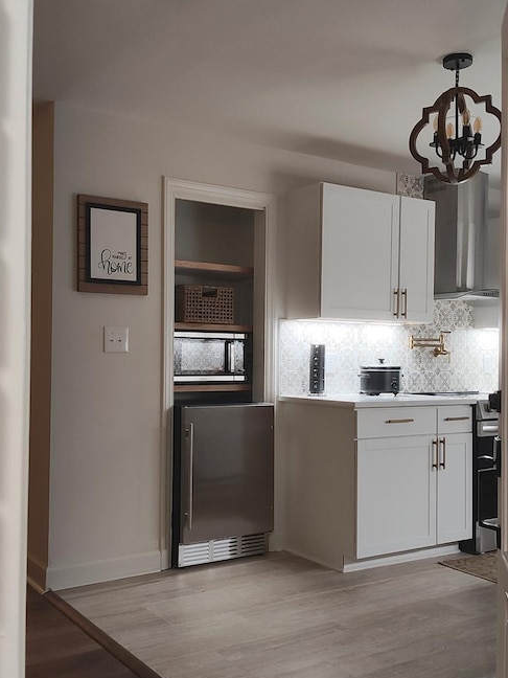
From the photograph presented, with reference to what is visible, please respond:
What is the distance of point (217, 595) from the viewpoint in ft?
11.9

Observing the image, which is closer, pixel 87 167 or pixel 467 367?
pixel 87 167

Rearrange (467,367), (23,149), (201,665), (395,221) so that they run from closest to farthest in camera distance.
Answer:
(23,149)
(201,665)
(395,221)
(467,367)

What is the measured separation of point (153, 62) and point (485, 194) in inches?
117

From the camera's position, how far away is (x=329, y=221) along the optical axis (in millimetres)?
4425

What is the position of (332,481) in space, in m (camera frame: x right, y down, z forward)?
(0.46, 0.83, 4.24)

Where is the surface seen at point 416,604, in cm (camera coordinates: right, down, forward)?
(79, 129, 356)

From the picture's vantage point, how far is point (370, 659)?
112 inches

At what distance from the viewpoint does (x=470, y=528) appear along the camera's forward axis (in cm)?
459

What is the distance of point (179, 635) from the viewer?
3.07 m

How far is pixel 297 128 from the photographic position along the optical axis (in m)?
4.20

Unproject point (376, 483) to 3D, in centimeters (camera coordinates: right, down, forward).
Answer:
(69, 82, 415)

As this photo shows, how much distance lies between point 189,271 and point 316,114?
130cm

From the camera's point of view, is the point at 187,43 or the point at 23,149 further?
the point at 187,43

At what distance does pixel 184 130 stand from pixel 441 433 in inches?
92.6

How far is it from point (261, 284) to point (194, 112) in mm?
1134

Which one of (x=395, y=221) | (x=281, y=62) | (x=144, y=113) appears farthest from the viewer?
(x=395, y=221)

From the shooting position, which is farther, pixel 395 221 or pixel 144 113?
pixel 395 221

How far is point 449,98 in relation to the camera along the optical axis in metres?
2.97

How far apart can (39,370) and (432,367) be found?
2.94m

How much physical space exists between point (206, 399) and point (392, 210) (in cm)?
169

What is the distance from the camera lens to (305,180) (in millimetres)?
4767

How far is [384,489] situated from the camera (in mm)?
4178
